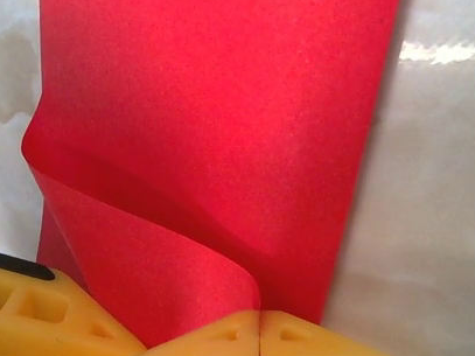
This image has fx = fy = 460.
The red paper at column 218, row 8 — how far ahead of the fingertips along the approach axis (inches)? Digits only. 0.9
